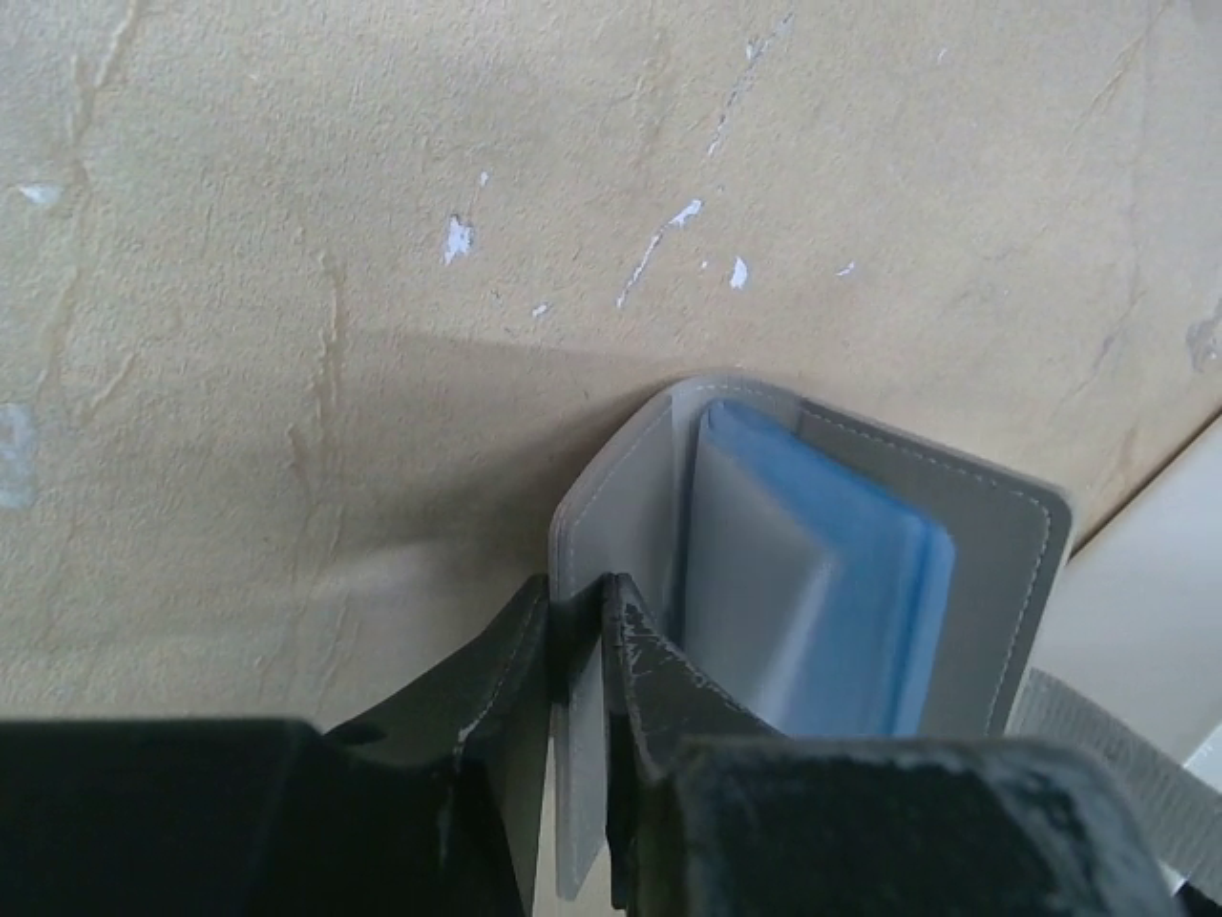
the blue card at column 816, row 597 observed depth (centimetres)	14.8
